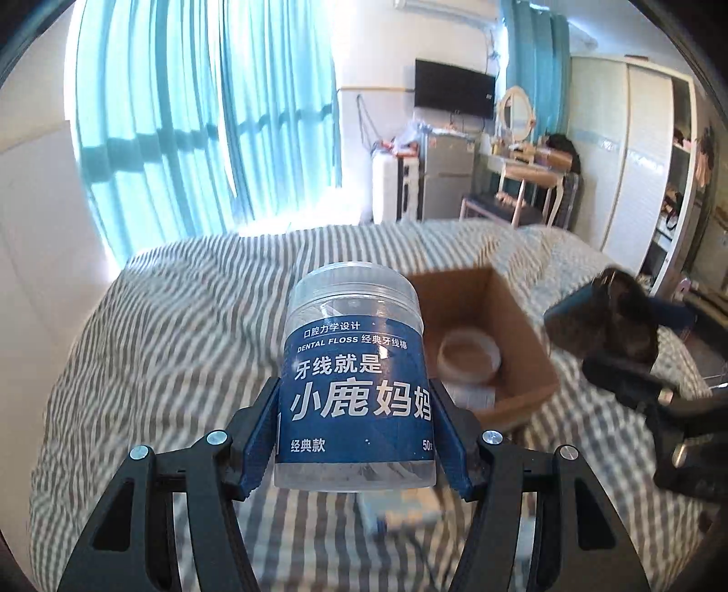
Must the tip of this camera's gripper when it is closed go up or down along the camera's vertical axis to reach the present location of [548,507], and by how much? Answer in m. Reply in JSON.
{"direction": "down", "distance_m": 0.020}

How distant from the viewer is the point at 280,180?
6.836 feet

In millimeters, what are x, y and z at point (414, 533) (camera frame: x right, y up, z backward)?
(57, -206, -196)

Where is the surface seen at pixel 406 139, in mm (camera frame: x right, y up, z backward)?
(389, 1264, -1749)

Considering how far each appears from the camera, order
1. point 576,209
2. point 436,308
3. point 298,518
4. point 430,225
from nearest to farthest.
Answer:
1. point 298,518
2. point 436,308
3. point 430,225
4. point 576,209

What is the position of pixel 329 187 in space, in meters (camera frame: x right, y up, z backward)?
(-0.203, 1.054, -2.211)

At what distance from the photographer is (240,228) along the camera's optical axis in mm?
2131

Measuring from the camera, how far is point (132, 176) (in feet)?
2.483

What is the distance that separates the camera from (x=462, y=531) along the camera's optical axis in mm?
201

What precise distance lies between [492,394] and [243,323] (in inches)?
14.37

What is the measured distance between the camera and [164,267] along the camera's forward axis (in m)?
0.517

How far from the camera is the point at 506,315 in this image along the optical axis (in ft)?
0.986

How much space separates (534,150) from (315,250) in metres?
2.412

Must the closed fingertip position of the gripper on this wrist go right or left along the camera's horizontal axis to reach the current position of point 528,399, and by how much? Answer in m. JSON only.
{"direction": "right", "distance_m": 0.155}

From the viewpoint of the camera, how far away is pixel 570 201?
183.5 cm

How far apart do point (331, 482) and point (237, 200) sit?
238.3 cm

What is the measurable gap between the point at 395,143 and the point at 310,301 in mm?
2124

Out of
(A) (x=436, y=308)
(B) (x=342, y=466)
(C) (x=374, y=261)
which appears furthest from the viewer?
(C) (x=374, y=261)

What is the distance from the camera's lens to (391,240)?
0.579m

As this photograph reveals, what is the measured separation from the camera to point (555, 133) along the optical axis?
5.644 feet

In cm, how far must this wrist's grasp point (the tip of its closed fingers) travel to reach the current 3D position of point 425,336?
27.3

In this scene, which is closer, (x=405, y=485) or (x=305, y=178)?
(x=405, y=485)

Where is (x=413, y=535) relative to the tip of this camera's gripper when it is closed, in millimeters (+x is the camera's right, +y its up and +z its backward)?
(56, -173, -65)

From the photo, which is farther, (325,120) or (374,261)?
(325,120)

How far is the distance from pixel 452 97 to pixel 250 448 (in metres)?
2.439

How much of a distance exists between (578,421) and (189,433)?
0.412 m

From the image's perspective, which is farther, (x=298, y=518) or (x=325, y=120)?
(x=325, y=120)
